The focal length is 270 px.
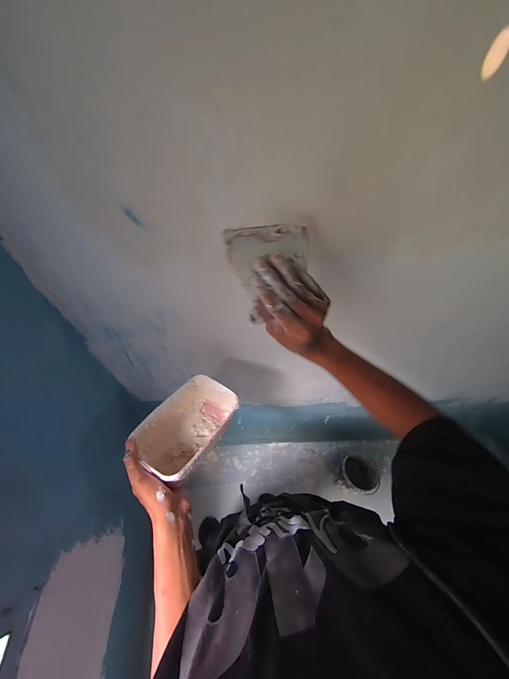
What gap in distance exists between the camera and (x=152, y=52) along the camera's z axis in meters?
0.379

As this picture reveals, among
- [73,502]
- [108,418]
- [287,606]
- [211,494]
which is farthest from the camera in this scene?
[211,494]

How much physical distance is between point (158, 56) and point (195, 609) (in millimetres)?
736

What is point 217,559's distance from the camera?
1.287 feet

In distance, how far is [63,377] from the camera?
1.718ft

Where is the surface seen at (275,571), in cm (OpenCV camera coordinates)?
(2.3, 26.4, 30.2)

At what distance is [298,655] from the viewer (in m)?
0.201

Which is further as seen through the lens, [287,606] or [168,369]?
[168,369]

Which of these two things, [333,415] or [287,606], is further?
[333,415]

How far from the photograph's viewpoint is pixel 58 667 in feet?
1.694

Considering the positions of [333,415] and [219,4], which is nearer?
[219,4]

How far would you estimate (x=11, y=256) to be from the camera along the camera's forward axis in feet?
1.254

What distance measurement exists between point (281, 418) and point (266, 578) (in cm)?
89.1

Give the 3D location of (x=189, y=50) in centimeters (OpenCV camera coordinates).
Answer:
(-9.4, -41.9, 38.6)

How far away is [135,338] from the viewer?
22.98 inches

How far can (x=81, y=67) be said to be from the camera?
1.143 ft

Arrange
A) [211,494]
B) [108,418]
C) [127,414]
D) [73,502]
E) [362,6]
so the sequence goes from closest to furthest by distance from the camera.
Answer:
[362,6], [73,502], [108,418], [127,414], [211,494]

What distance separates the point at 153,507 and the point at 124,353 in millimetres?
363

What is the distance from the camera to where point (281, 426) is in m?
1.273

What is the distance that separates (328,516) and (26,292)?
58.7 cm

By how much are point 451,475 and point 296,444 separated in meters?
1.283

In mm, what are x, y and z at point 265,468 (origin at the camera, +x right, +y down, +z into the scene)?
(63, 707, 1460)

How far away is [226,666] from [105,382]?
0.610m
